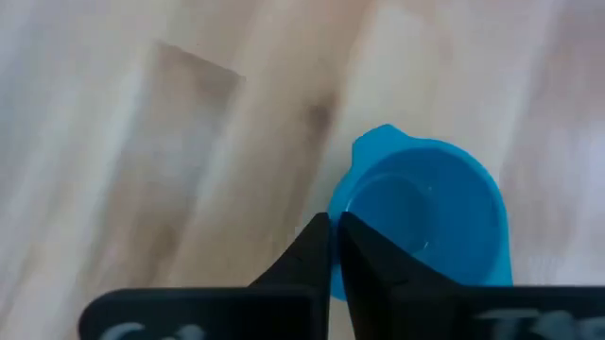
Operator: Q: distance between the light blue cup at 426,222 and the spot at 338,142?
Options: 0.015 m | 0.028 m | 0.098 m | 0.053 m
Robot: 0.053 m
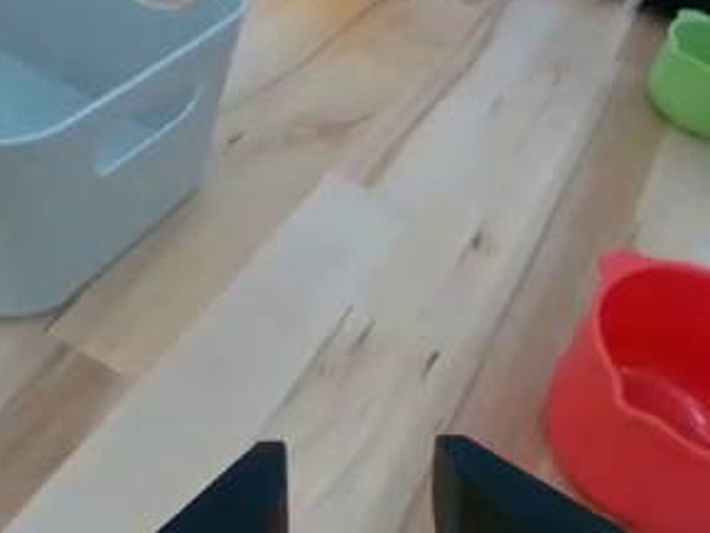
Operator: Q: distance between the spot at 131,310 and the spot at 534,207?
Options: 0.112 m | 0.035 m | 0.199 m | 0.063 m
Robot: 0.199 m
